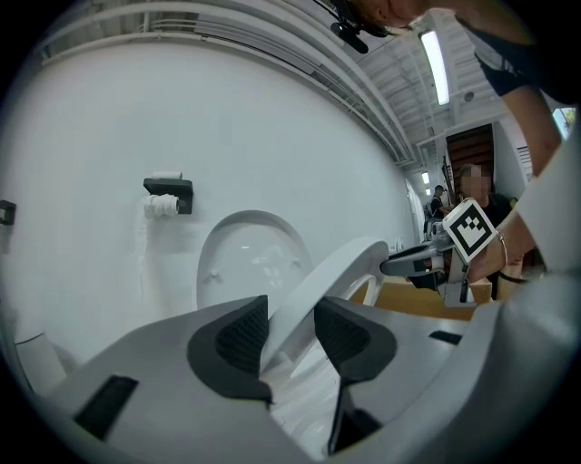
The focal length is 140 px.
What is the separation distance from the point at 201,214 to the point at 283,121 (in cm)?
78.3

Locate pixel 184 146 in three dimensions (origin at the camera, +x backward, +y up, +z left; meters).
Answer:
(-0.443, 0.363, 0.450)

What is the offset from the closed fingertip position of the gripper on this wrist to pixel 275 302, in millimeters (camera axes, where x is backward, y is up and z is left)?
(-257, -151, 51)

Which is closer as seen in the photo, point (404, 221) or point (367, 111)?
point (367, 111)

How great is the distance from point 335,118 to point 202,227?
1.633 metres

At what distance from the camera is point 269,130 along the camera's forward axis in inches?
27.43

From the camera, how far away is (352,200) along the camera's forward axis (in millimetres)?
1084

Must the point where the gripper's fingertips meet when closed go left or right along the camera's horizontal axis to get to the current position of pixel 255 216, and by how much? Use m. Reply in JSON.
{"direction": "left", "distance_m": 0.111}

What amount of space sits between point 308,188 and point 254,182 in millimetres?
333

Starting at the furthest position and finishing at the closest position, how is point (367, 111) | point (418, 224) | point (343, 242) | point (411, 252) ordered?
point (418, 224) → point (367, 111) → point (343, 242) → point (411, 252)

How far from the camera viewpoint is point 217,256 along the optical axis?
0.306m

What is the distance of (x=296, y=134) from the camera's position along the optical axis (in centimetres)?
81.7

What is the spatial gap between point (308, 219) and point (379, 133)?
2.304 metres

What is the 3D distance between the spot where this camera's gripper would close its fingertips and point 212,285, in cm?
26.3

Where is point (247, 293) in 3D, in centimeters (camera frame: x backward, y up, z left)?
(-32.7, -16.0, 11.1)

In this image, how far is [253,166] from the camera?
2.033ft

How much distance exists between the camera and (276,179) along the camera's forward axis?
682 millimetres

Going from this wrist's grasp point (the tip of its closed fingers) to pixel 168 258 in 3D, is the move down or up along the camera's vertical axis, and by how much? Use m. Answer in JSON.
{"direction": "down", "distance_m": 0.044}

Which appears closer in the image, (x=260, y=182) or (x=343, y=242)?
(x=260, y=182)

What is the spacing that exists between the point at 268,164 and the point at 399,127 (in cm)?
249.7

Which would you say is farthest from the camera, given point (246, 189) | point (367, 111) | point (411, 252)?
point (367, 111)

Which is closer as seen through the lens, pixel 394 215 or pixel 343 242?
pixel 343 242

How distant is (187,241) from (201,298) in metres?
0.287

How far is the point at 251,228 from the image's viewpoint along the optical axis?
1.274ft

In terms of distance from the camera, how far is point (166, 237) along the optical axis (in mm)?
391

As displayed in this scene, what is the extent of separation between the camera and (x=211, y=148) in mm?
508

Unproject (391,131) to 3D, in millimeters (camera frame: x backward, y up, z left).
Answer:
(-1689, 1675, -1695)
